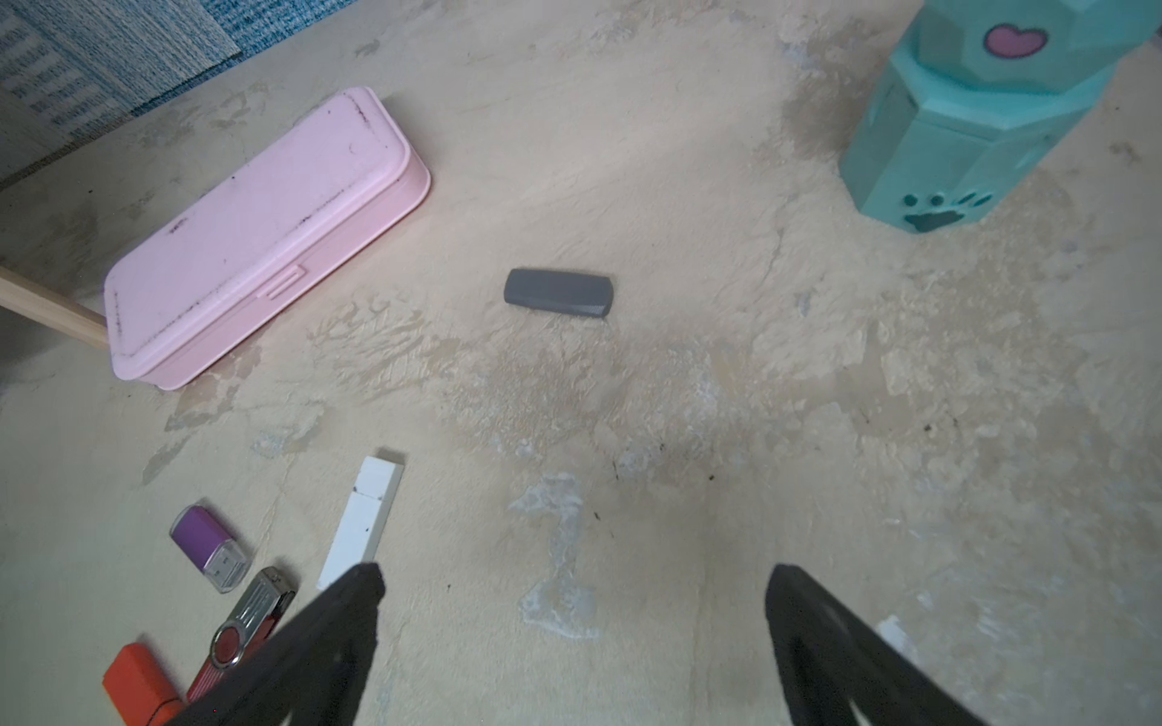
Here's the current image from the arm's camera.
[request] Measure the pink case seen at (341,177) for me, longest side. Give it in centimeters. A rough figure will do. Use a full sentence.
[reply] Judging from the image, the pink case seen at (341,177) is about 20 centimeters long.
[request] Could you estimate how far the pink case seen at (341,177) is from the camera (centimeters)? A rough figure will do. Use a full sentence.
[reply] From where the picture was taken, the pink case seen at (341,177) is about 23 centimeters away.
